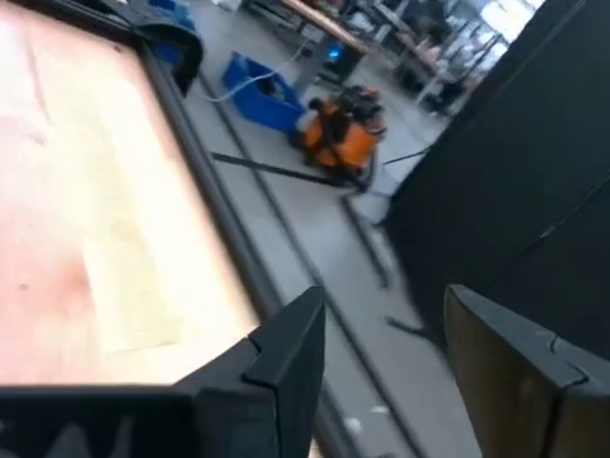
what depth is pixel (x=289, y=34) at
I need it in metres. Close to 4.54 m.
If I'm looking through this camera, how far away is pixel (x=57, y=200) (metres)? Approximately 0.31 m.
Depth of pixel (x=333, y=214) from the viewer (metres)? 2.38 m.
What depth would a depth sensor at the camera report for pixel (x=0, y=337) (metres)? About 0.23 m.
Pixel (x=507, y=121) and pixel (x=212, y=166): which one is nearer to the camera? Pixel (x=212, y=166) is nearer the lens.
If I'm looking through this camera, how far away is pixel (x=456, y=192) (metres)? Roughly 2.15 m.
